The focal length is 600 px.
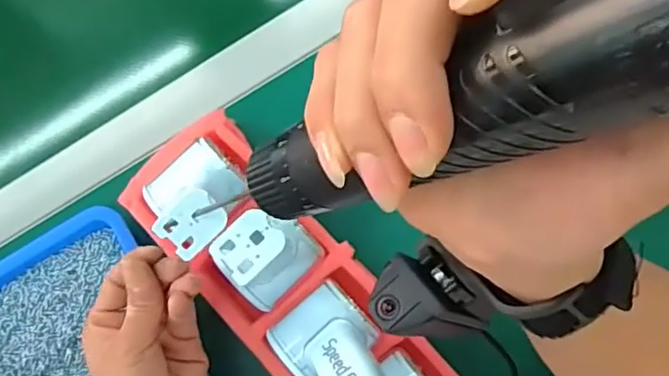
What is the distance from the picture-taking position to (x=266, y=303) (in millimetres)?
393

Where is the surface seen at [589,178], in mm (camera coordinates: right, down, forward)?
(65, -2, 160)

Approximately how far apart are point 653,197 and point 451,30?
2.64 inches

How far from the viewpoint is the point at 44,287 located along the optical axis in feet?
1.398

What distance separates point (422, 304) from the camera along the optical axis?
0.811 ft

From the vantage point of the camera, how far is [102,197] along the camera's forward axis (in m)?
0.447

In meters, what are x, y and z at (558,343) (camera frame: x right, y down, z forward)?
(0.132, 0.093, 0.364)

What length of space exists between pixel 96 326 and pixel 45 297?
0.087 meters

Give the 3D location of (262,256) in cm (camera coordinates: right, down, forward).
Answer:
(-3.6, 3.4, 28.7)

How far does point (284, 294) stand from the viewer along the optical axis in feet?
1.315

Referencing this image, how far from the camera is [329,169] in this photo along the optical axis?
17.2 centimetres

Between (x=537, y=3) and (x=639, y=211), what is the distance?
2.57 inches

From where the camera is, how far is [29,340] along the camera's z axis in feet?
1.381

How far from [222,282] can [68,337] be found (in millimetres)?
133

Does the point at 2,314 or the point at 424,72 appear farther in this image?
the point at 2,314

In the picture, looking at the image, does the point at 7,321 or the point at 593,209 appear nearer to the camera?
the point at 593,209

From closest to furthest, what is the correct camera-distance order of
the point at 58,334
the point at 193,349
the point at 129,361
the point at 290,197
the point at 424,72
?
the point at 424,72 < the point at 290,197 < the point at 129,361 < the point at 193,349 < the point at 58,334

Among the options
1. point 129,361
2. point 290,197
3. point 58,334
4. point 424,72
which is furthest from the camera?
point 58,334

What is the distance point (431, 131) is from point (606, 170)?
0.046 m

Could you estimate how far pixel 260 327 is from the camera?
0.398 meters

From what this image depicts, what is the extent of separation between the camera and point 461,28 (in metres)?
0.151

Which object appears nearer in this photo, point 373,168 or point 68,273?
point 373,168

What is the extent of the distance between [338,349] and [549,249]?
0.630 ft
